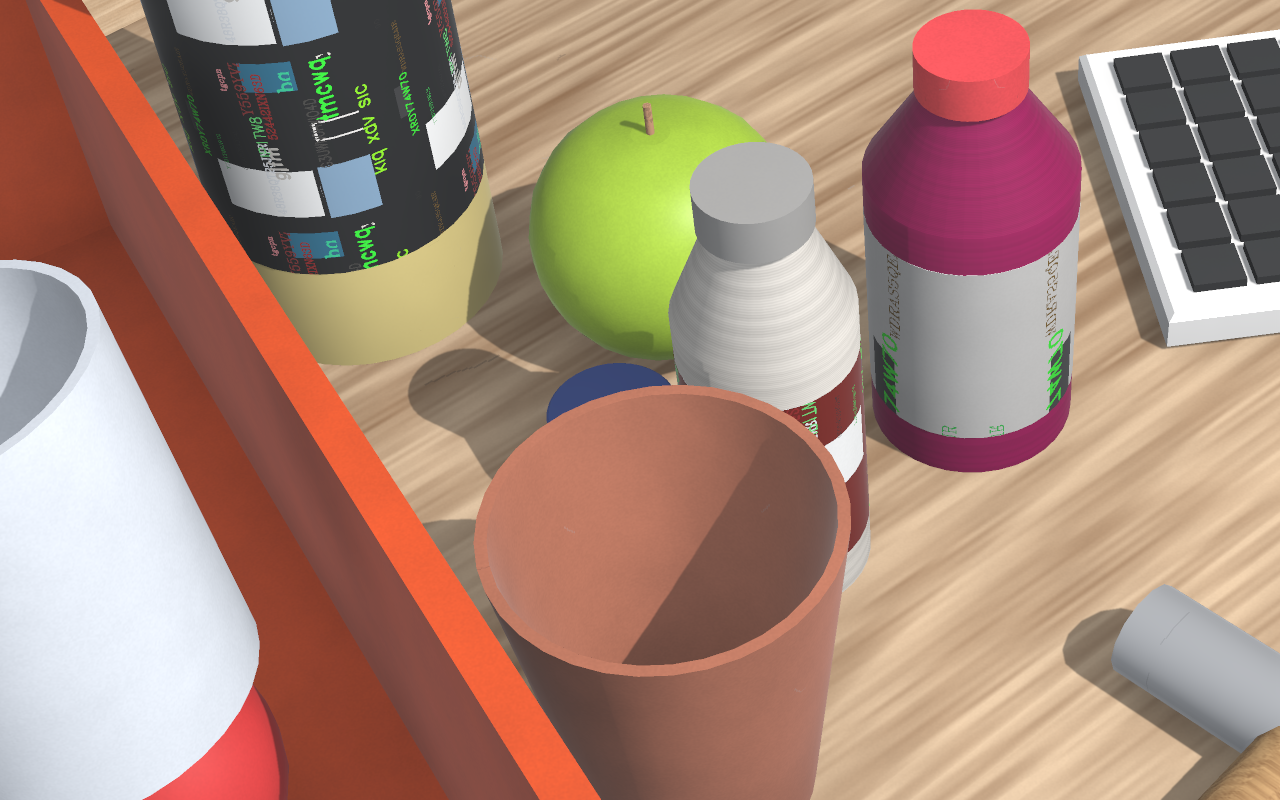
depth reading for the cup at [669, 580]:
57.9 centimetres.
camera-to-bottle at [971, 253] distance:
58.3 centimetres.
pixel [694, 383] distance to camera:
56.5 centimetres.
